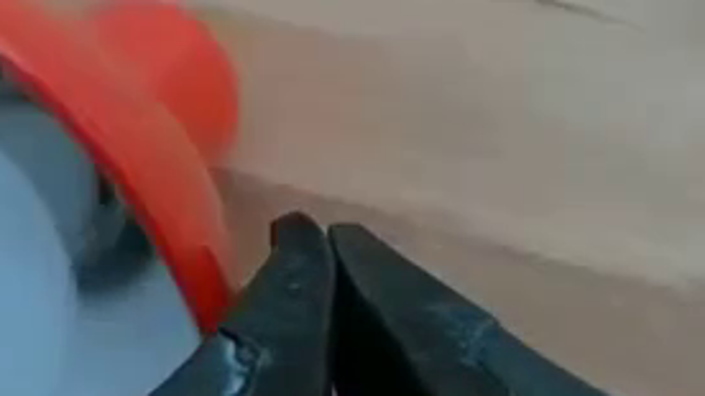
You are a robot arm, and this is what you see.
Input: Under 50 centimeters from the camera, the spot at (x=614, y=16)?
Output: yes
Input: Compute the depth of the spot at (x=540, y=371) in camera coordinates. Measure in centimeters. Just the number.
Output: 7.0
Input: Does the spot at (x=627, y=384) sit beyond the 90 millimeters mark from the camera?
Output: yes
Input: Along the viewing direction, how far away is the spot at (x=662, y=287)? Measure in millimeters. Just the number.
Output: 212
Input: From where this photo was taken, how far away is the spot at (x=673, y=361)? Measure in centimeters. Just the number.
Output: 21.4
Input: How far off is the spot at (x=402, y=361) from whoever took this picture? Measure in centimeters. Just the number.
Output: 7.2
